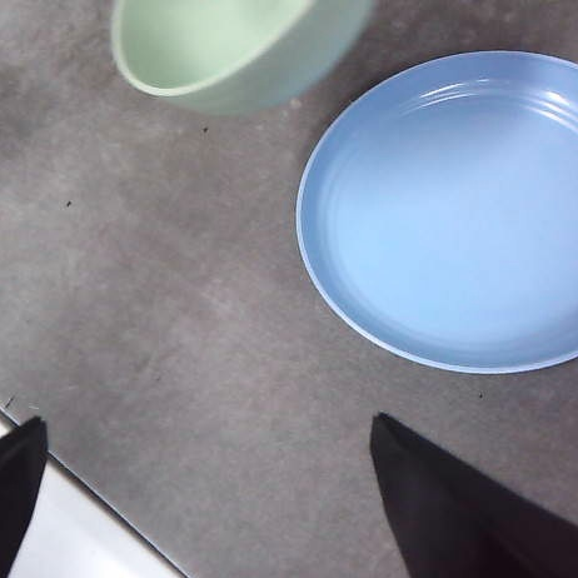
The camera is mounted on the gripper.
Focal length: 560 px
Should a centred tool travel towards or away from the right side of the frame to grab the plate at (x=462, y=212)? Towards
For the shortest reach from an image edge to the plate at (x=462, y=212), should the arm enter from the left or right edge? Right
